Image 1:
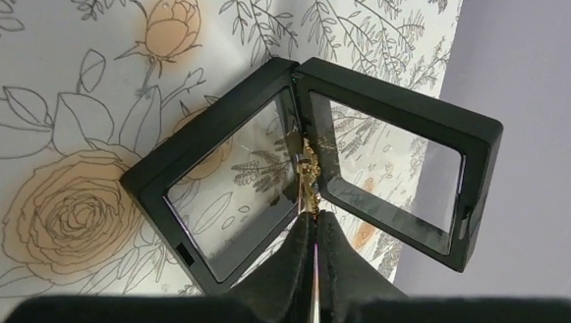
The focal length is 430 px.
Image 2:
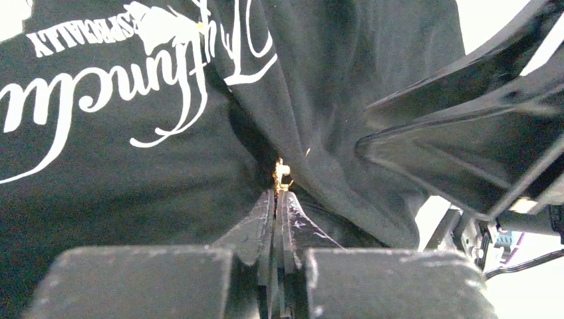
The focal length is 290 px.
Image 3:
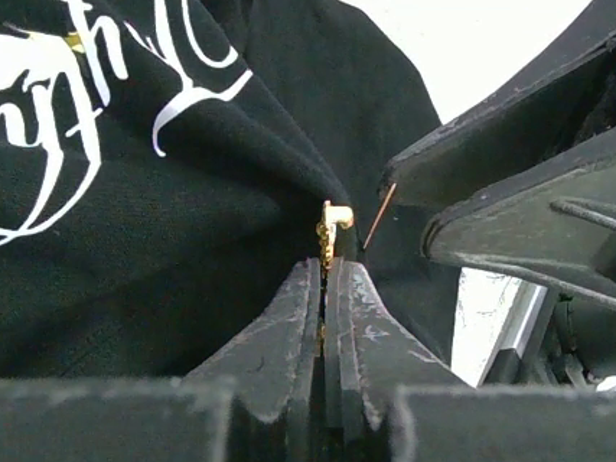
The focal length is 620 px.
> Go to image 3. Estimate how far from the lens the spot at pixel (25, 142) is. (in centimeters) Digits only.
17.8
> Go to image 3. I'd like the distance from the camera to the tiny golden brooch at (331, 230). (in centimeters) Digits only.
15.1
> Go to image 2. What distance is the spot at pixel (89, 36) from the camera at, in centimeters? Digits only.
13.2
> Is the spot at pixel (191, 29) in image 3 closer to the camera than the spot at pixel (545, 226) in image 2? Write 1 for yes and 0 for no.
1
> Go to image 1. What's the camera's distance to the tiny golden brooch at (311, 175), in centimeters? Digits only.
17.8
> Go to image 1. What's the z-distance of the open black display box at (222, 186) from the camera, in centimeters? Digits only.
15.6
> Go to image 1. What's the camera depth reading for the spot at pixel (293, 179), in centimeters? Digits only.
18.8
